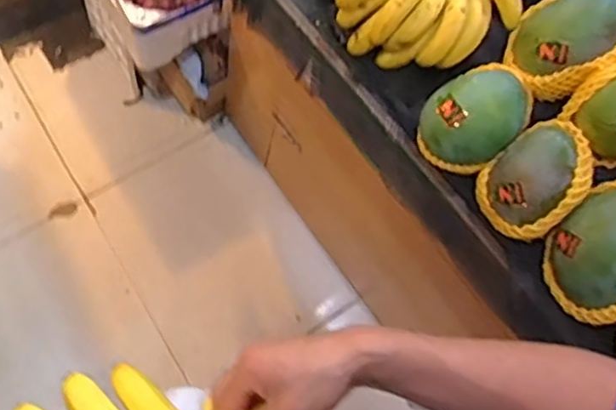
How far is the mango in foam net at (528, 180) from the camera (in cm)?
74.6
